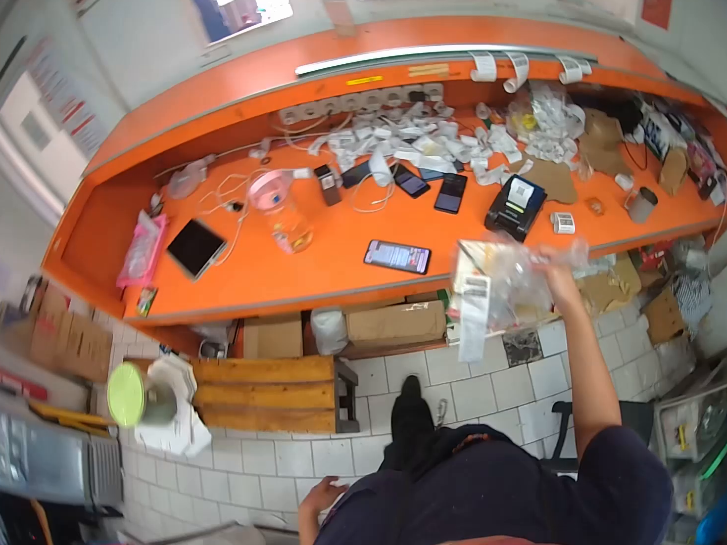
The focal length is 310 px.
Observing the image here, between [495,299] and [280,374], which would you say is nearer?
[495,299]

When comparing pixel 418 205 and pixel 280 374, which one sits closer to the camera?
pixel 418 205

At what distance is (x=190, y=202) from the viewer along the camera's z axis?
1102mm

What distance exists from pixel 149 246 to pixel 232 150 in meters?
0.57

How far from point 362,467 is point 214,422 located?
0.70 meters

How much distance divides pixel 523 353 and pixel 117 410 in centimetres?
185.6

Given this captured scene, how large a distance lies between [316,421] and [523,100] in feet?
4.56

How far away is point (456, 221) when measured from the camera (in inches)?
32.98

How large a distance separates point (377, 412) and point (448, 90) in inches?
57.90

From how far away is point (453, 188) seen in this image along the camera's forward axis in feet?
3.00

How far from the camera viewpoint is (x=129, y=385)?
84.3cm

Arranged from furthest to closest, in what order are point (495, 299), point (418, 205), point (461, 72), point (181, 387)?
point (181, 387), point (418, 205), point (461, 72), point (495, 299)

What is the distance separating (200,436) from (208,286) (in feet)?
2.15

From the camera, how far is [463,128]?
1032 mm

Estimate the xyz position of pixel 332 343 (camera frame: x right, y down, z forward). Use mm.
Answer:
(-136, 310, 1304)

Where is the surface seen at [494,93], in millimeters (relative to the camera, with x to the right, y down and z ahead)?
(544, -741, 1021)

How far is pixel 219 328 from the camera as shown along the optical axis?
4.578 feet

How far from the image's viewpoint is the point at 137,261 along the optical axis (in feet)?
3.14

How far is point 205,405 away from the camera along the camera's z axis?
1046 millimetres

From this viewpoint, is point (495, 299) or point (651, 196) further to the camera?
point (651, 196)

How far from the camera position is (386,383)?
4.665 feet

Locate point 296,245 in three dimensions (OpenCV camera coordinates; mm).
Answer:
(-191, -75, 856)

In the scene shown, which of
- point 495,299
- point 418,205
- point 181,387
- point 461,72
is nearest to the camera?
point 495,299
